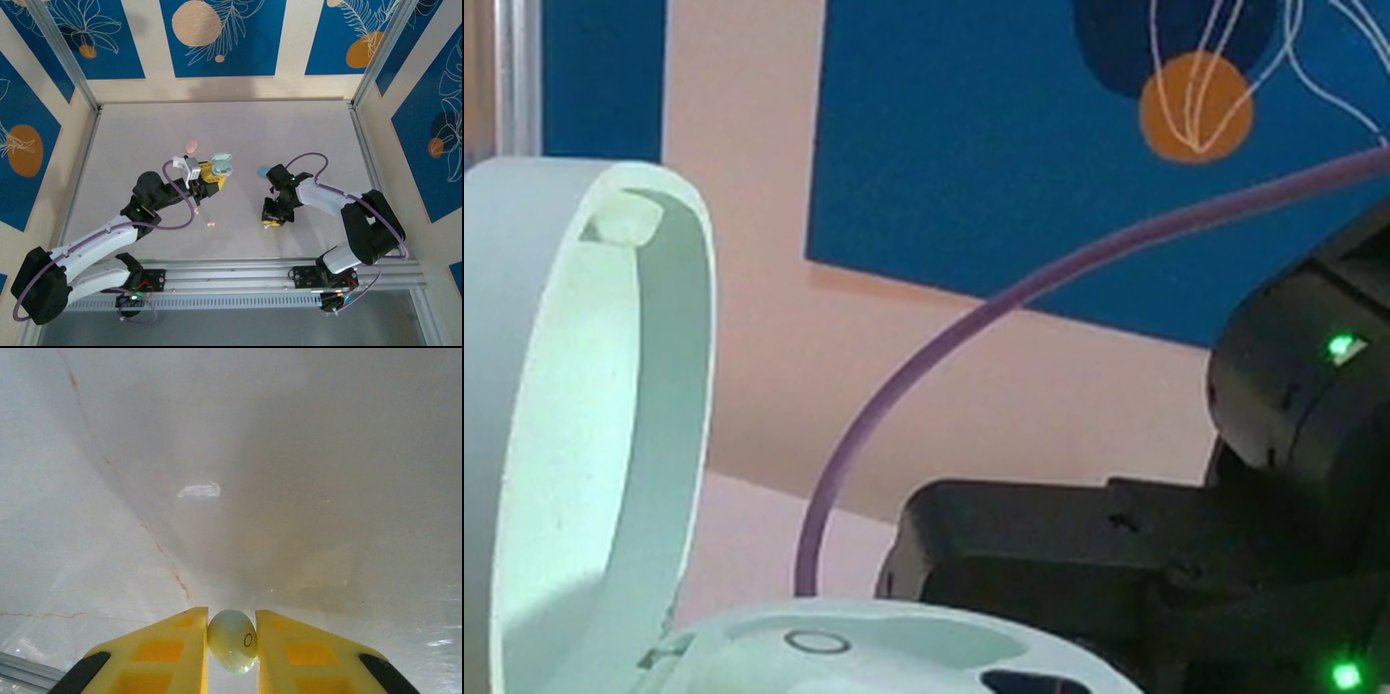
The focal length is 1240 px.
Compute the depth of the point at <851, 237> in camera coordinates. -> 31.1 in
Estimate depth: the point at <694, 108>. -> 31.7 in
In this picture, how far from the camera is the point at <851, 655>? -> 3.0 in
